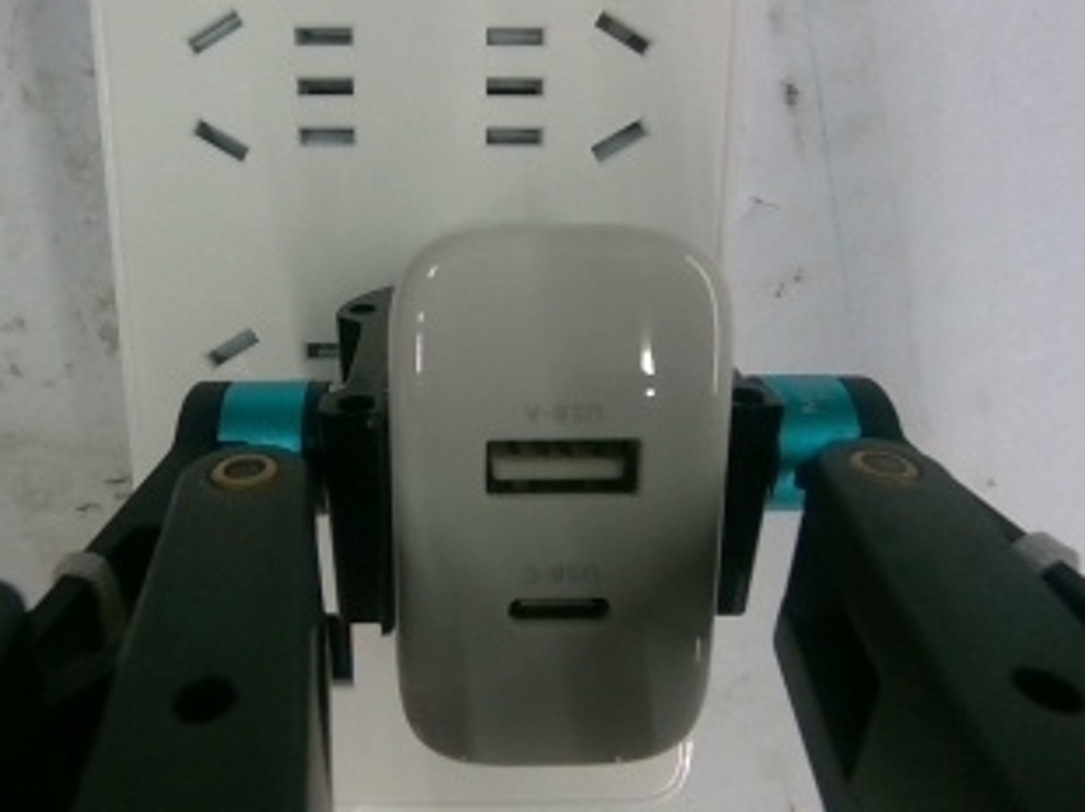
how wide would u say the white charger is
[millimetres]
35mm
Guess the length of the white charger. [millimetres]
60mm
